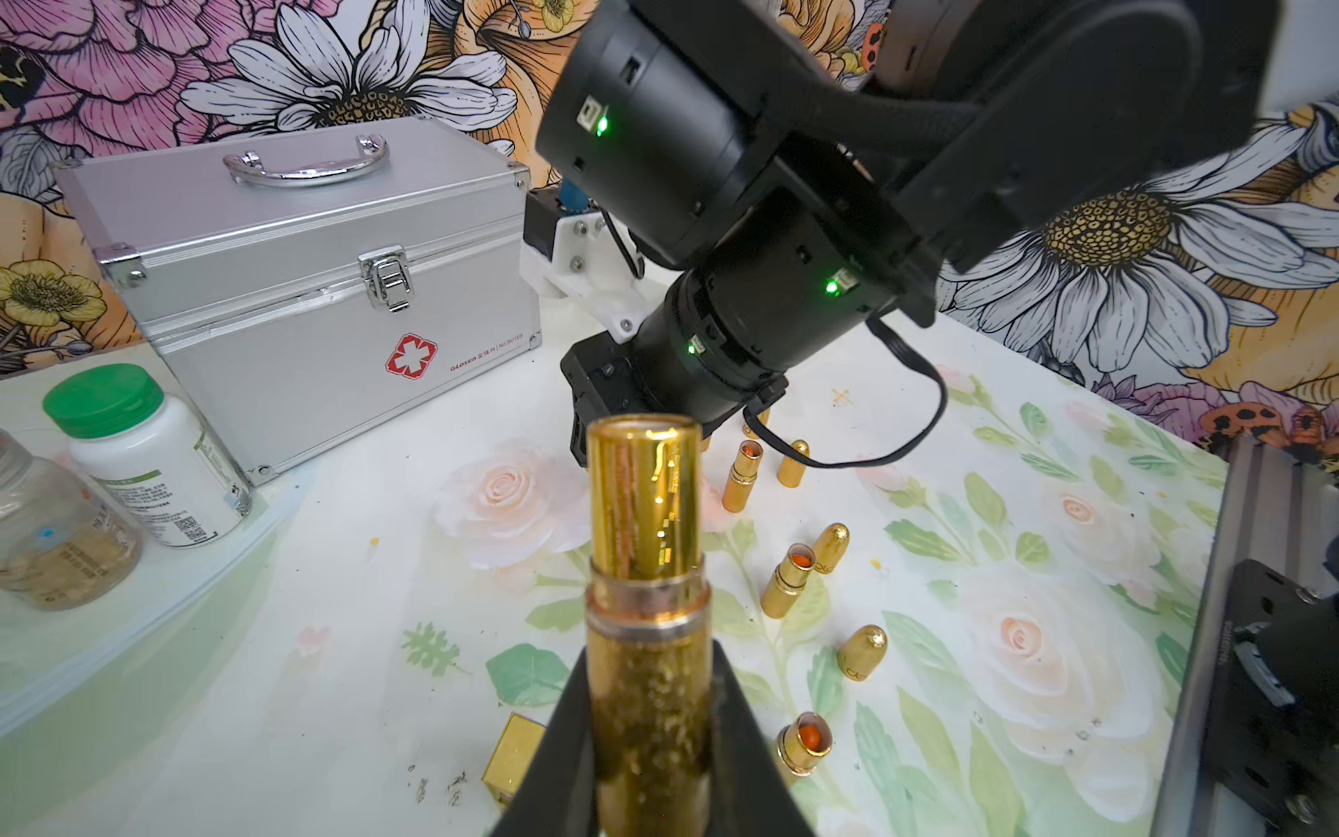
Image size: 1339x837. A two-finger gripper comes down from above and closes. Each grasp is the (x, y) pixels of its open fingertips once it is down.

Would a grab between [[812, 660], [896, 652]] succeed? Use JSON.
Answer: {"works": true}

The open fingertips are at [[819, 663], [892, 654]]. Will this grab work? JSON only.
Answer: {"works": true}

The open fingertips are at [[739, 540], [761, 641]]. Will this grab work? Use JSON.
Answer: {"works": false, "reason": "slips"}

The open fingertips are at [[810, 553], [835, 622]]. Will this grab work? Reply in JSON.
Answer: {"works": false, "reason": "slips"}

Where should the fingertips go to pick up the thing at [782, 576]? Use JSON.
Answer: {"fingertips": [[757, 565], [816, 607]]}

